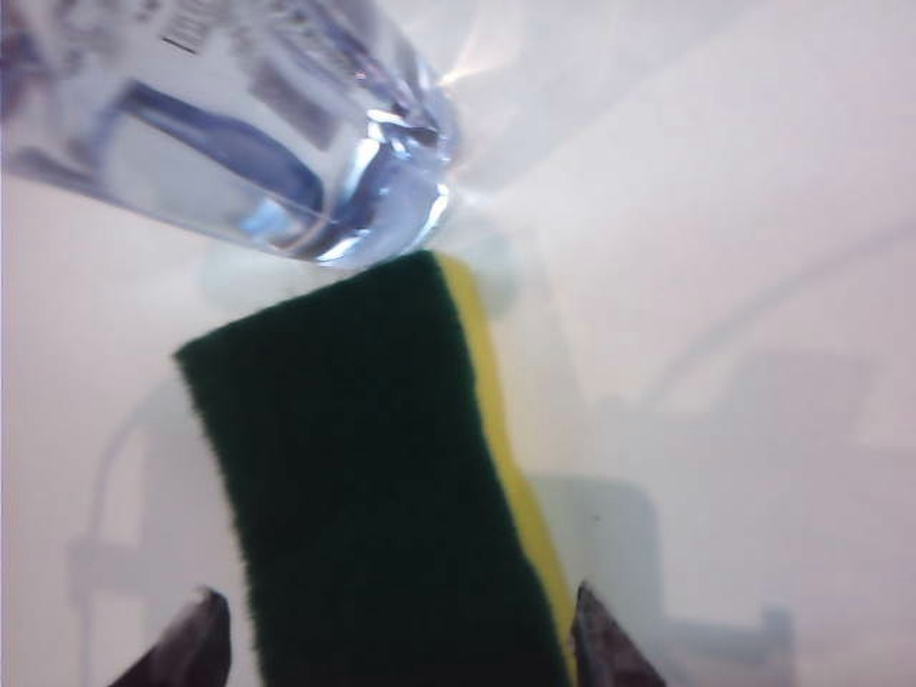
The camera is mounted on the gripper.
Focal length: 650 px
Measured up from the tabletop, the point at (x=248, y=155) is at 71 millimeters.
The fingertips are 70 millimeters off the tabletop.
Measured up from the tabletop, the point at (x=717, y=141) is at 0 millimeters.
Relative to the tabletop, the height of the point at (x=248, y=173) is 68 millimeters.
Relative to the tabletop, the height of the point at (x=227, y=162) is 74 millimeters.
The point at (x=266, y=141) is 70 millimeters above the tabletop.
